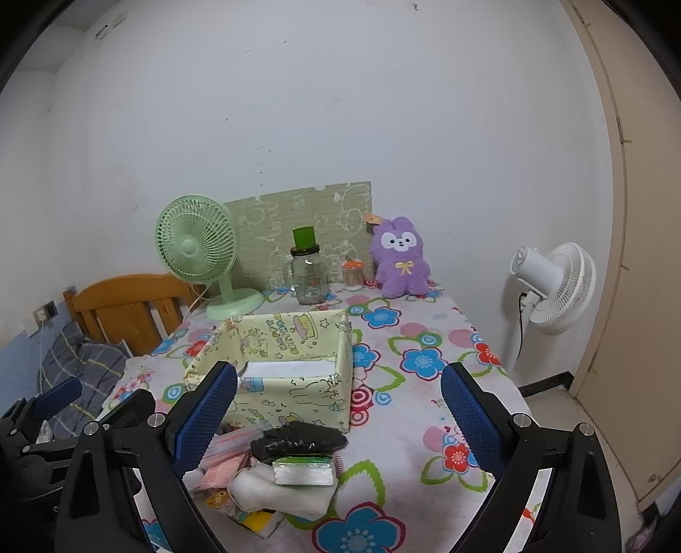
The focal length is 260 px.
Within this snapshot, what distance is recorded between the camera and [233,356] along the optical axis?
0.39 m

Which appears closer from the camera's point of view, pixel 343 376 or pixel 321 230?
pixel 343 376

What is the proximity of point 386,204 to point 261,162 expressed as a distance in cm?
37.0

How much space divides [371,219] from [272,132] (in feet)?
1.22

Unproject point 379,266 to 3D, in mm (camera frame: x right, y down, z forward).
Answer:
(102, -63, 646)

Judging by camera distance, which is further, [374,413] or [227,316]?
[227,316]

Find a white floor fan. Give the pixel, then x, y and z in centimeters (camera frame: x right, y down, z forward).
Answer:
(553,285), at (60.4, -1.7, 55.4)

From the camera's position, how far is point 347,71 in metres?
0.53

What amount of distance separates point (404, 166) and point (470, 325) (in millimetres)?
452

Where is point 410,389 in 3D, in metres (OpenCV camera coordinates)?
(0.102, 0.138, 0.346)

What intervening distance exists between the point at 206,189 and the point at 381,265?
557 mm

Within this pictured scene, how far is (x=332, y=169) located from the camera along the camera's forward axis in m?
0.66

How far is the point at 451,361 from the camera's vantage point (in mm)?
384

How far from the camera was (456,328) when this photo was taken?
46.8 cm

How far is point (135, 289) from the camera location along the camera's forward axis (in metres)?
0.76

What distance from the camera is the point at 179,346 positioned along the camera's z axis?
519mm

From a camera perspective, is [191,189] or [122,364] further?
[122,364]

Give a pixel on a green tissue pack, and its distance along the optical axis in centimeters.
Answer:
(303, 470), 18.5 centimeters

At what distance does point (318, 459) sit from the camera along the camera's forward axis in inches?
8.00
